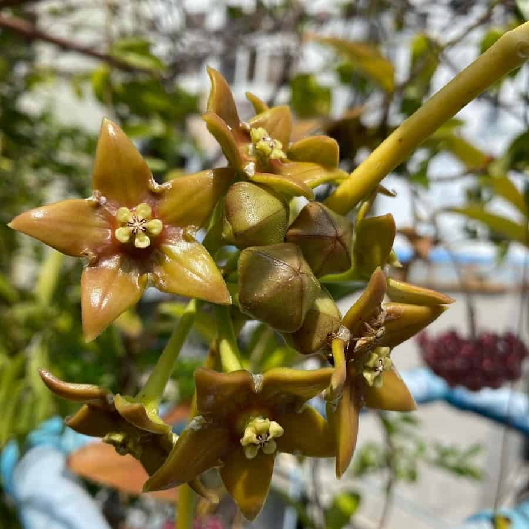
From where the camera is, is the flower stalk seen at (168, 359) the more distant one compared to the flower cluster seen at (260, 291)? Answer yes or no. -> yes
Can you tell if the hoya flower seen at (134, 232) is more than 8 centimetres away from the camera? Answer yes or no. -> yes
Depth estimate for the brown flower petal seen at (66, 227), please. [centimeters] Roughly is fine. -> about 15 centimetres
For this image, determine the depth of the brown-tinged bud seen at (276, 285). [centimeters] Roughly is fine. -> about 14 centimetres
What is the direct line distance between the hoya flower seen at (134, 232) and the flower stalk seen at (168, 359) in centimeters? Roughly is fine. -> about 3 centimetres
what depth is the spot at pixel (130, 265) at
[centimeters] Roughly is fine. -> about 16 centimetres
what is distance of the spot at pixel (118, 175) to the camera
[centimeters] Roughly is fine. -> about 16 centimetres
Find the distance between the spot at pixel (362, 240) and the camera. [centimeters] Roughly is fine. -> about 16 centimetres
